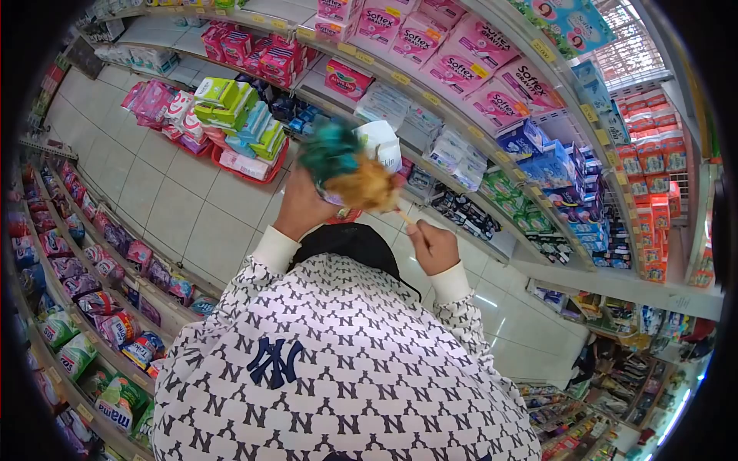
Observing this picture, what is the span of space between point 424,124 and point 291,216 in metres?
0.773

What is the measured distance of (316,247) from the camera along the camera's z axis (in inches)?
19.02

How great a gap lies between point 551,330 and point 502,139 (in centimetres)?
230.0

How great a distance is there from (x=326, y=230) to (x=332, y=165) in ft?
0.776

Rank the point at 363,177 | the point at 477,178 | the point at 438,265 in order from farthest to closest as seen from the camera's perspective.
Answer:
the point at 477,178 → the point at 438,265 → the point at 363,177

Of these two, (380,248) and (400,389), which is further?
(380,248)

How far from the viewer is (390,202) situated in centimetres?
32.4

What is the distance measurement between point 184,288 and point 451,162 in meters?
1.348

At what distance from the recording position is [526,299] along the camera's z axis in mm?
1683

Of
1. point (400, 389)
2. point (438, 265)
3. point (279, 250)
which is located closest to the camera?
point (400, 389)

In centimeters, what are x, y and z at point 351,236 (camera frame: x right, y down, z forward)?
(-3.5, 0.7, 49.2)

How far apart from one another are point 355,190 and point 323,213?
0.230 ft

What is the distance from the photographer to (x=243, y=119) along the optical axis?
686mm

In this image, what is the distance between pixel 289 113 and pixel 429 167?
701 millimetres

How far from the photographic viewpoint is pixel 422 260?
0.377 metres

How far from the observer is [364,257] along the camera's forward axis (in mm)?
495

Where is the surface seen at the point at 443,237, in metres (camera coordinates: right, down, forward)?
(0.121, 0.006, 0.371)

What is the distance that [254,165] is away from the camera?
945 millimetres

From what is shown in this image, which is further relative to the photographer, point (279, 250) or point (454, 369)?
point (279, 250)

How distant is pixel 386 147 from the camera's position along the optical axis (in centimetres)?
33.5

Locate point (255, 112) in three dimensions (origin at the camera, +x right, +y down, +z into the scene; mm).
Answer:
(-412, -438, 703)

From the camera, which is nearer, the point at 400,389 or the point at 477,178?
the point at 400,389

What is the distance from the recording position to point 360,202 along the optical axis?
1.025 feet
